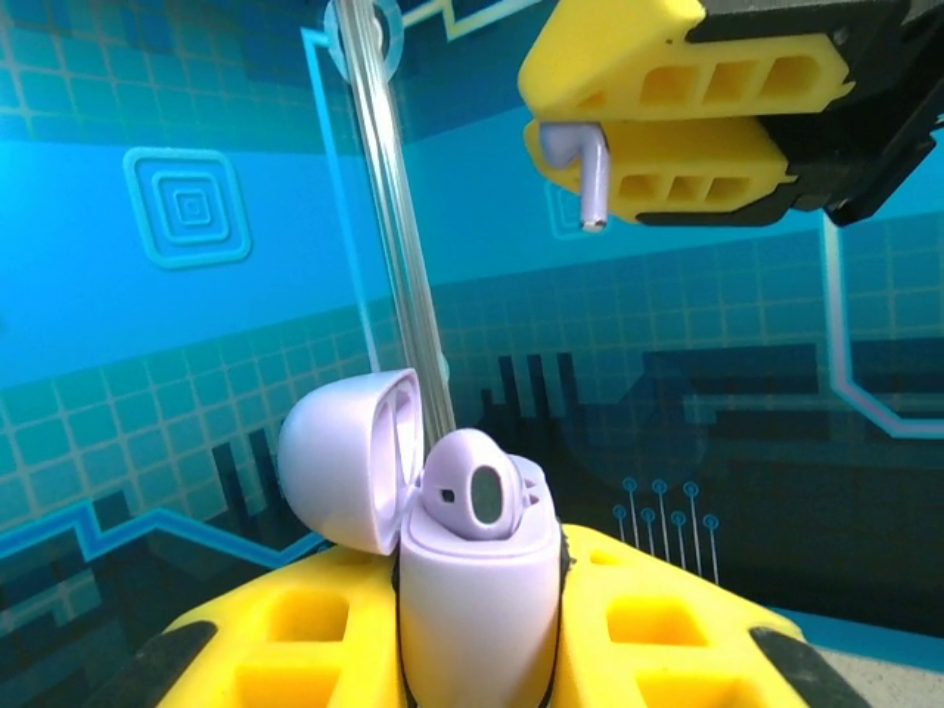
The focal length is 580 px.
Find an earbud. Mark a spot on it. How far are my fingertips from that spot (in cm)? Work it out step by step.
Where the fingertips would meet: pixel (479, 564), depth ≈ 9.3 cm
Earbud: pixel (474, 486), depth ≈ 6.8 cm
Ahead = object depth - fingertip depth = 6.8 - 9.3 = -2.5 cm
Right of the fingertips ≈ -0.1 cm
Down from the fingertips ≈ -1.9 cm
Total distance = √(ahead² + right² + down²) = √((-2.5)² + (-0.1)² + (-1.9)²) = 3.1 cm
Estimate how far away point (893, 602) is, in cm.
57.3
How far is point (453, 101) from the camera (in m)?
0.71
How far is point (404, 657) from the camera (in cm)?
7.3
